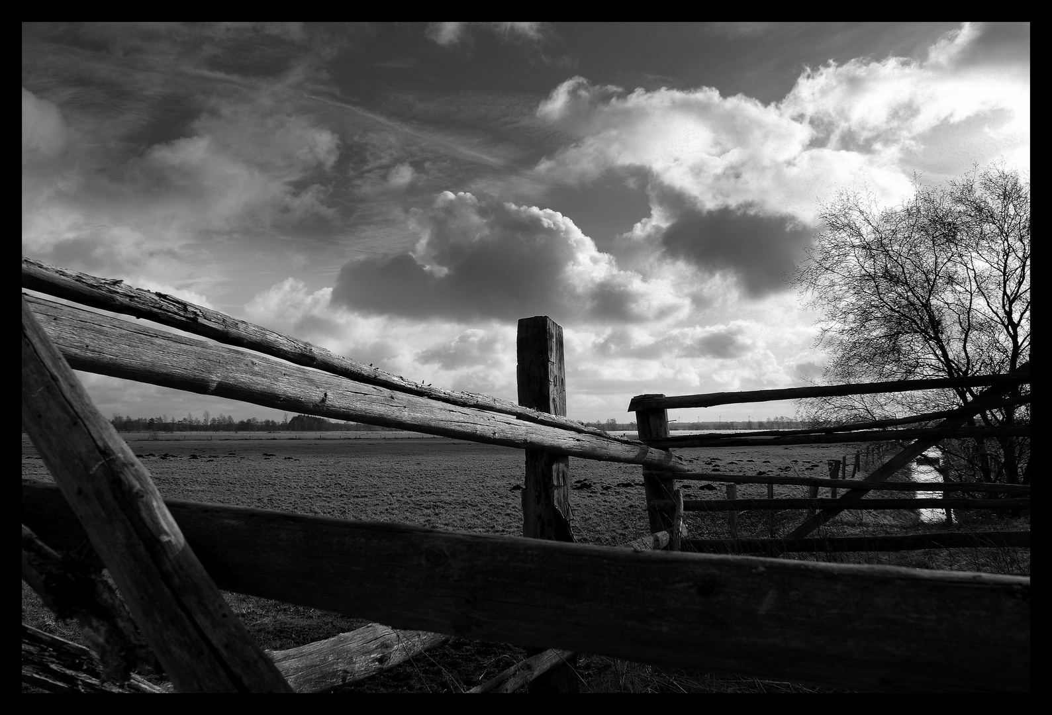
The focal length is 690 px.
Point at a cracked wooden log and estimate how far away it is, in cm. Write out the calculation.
Location: (304, 386)
Edge pixels: (41, 323), (683, 470)
Span in pixels = √((683 - 41)² + (470 - 323)²) = 659 px
True span ≈ 165.2 cm
Distance from the camera = focal length · true span / span in pixels = 690 · 165.2 / 659 = 173.0 cm
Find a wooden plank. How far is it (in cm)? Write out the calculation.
Location: (619, 595)
Edge pixels: (30, 522), (1023, 647)
Span in pixels = √((1023 - 30)² + (647 - 522)²) = 1001 px
True span ≈ 180.1 cm
Distance from the camera = focal length · true span / span in pixels = 690 · 180.1 / 1001 = 124.1 cm
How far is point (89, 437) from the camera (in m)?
1.37
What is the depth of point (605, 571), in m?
1.28
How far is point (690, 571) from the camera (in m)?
1.24
